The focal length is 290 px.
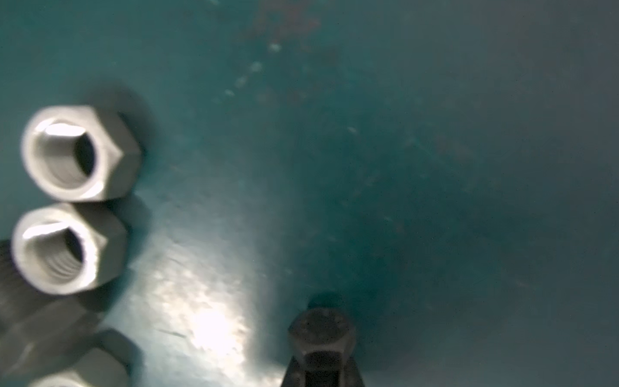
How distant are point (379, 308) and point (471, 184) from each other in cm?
4.8

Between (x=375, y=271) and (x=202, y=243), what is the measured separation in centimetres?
5.7

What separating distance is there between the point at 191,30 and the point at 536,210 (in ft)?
0.393

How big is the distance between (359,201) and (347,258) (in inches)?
0.72

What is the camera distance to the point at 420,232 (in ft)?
0.308

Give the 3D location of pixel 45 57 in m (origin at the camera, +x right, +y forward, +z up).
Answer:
(-0.079, 0.091, 0.038)

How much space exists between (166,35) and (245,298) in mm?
80

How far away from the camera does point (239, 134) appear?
3.62 inches

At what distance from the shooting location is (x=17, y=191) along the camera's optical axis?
0.314ft

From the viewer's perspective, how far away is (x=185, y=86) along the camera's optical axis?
9.1 cm

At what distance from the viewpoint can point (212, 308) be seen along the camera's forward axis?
9.8 cm

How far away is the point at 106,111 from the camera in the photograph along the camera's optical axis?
86 mm

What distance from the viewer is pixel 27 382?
103mm

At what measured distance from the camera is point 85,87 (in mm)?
91

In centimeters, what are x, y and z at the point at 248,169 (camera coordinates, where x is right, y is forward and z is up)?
(-1.9, 9.3, 0.7)

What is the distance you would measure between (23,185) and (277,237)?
82 millimetres

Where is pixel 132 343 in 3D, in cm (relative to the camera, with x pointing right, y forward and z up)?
(-6.1, 10.0, -4.9)

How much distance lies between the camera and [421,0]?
87mm
